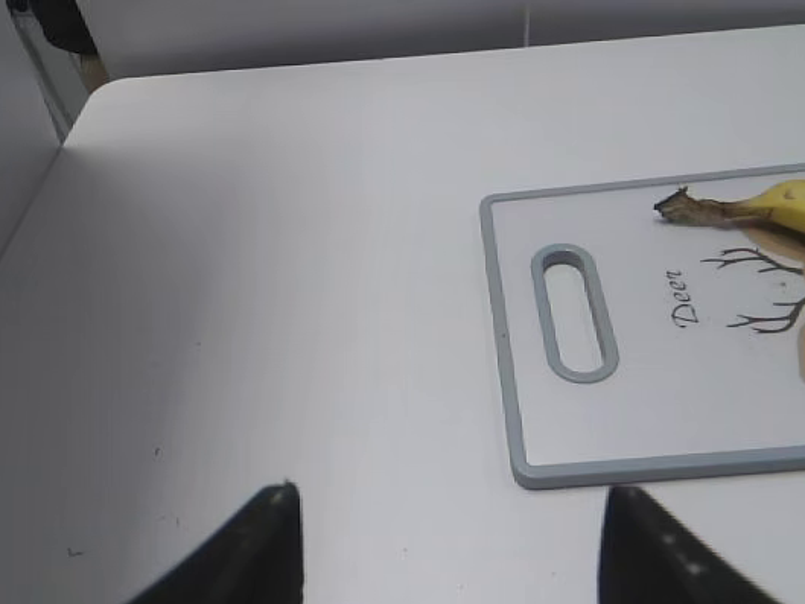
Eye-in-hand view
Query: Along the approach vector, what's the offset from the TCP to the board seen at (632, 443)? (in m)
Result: 0.242
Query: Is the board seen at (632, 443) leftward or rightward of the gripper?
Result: right
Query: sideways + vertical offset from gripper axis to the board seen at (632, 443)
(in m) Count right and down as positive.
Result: (0.097, 0.111)
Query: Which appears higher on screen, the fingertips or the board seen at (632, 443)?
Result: the board seen at (632, 443)
